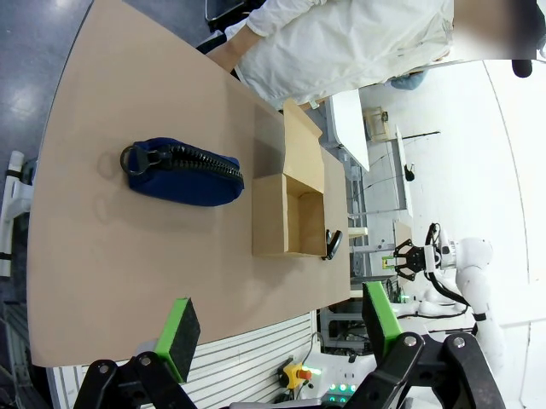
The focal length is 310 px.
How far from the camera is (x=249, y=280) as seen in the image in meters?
0.68

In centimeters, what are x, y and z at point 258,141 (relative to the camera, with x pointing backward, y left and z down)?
(-77.6, 3.8, -17.2)

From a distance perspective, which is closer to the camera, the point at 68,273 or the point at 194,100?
the point at 68,273

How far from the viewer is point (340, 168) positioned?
1314mm

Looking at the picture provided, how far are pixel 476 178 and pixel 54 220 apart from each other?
180.93 inches

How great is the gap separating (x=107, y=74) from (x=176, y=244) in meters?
0.31

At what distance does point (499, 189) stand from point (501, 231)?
0.58 meters

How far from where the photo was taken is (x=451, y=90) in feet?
13.06

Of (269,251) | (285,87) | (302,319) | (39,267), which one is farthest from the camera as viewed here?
(302,319)

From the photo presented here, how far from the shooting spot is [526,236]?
10.365 feet

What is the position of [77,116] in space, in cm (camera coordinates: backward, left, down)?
(-36.7, 28.2, -13.3)

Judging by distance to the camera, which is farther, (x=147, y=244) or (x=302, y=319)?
(x=302, y=319)

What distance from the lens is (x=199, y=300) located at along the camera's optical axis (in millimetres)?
544

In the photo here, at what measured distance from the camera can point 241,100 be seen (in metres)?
0.72

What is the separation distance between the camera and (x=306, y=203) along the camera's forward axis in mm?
920

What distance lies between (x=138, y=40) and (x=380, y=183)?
3.92 m

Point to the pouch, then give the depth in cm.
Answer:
(184,173), 45.0 cm

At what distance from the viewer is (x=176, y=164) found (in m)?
0.42
